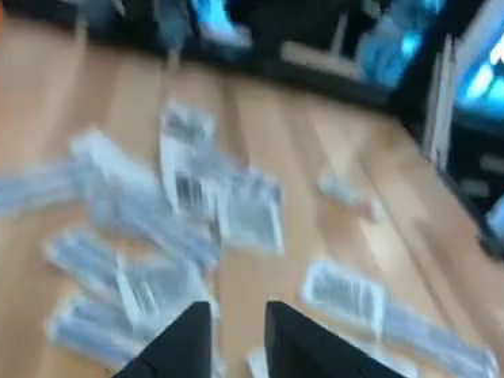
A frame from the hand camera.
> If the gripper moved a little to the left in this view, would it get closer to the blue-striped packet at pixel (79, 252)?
Yes
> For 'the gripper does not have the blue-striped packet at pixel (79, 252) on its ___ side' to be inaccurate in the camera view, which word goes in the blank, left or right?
Left
